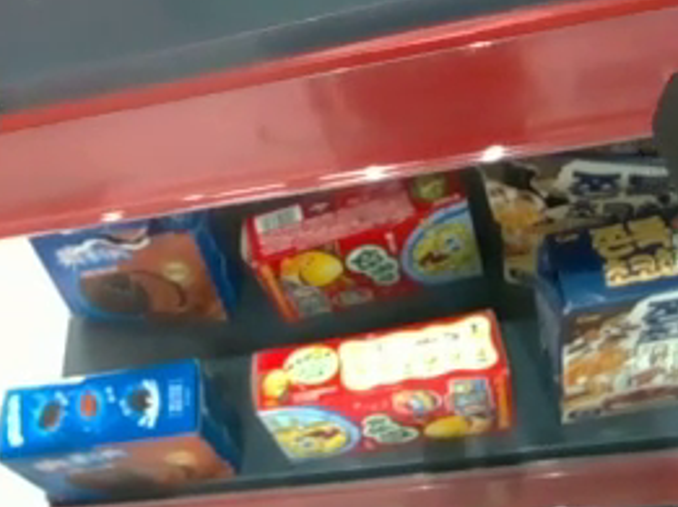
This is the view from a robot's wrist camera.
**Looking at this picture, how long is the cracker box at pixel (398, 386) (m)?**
0.145 m.

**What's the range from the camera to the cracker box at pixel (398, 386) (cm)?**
48.3 cm.

